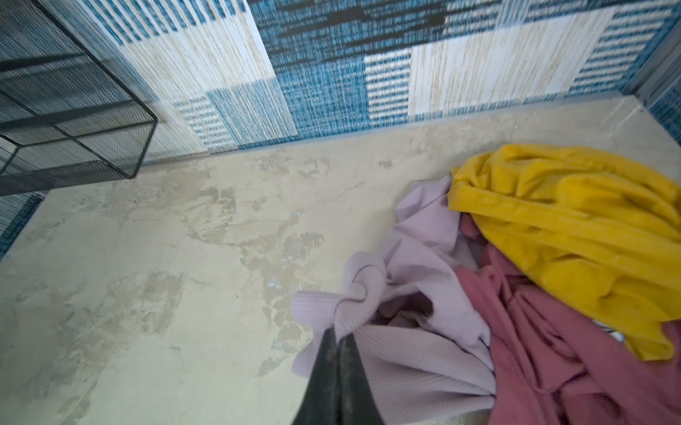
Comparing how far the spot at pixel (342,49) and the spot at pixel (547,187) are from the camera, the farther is the spot at pixel (342,49).
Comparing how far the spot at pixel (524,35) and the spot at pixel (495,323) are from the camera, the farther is the spot at pixel (524,35).
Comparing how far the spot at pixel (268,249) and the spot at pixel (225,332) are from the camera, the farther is the spot at pixel (268,249).
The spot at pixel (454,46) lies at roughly 0.35 meters from the camera.
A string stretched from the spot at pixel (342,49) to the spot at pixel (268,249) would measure 0.30 meters.
